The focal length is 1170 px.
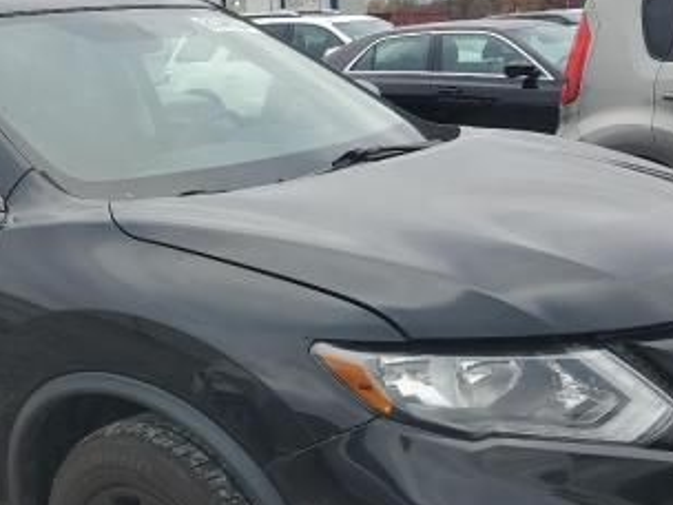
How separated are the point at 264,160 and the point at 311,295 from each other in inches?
34.6

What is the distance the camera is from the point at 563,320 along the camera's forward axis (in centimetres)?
219

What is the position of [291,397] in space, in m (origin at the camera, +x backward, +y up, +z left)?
(-2.17, -0.27, 0.08)

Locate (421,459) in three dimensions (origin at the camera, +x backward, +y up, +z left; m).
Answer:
(-2.08, -0.37, -0.15)

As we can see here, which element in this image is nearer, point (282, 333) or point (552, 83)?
point (282, 333)

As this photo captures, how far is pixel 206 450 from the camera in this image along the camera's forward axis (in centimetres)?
230

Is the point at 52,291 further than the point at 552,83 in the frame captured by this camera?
No

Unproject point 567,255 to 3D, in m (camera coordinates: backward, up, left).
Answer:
(-2.37, -0.01, -0.45)

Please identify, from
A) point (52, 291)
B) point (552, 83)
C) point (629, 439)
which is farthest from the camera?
point (552, 83)

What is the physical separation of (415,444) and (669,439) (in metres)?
0.46

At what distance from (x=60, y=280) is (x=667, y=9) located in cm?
507

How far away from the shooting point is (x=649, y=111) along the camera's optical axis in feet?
21.9

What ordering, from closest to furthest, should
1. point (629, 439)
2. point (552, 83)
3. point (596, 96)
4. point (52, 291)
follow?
point (629, 439) < point (52, 291) < point (596, 96) < point (552, 83)

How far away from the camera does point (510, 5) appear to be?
43.4 meters

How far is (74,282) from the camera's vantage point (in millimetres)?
2494

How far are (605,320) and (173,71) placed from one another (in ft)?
5.42

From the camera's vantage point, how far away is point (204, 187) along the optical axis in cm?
280

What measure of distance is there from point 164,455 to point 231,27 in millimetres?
1926

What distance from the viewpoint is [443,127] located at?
3758 millimetres

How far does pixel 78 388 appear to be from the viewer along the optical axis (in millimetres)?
2477

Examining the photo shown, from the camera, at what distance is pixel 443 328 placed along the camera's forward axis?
7.06 ft

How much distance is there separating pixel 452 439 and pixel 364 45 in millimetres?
8420
